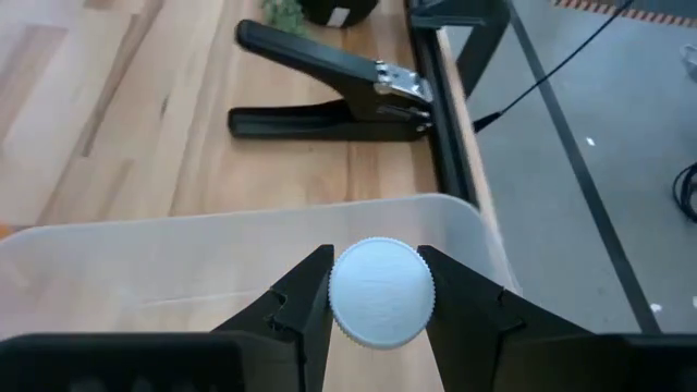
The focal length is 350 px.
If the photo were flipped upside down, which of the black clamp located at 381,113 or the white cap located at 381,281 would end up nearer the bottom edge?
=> The black clamp.
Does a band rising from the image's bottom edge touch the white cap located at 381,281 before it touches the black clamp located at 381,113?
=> Yes.
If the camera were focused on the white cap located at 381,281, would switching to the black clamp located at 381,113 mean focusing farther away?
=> Yes.
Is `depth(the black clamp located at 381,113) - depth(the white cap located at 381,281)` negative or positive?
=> Positive.
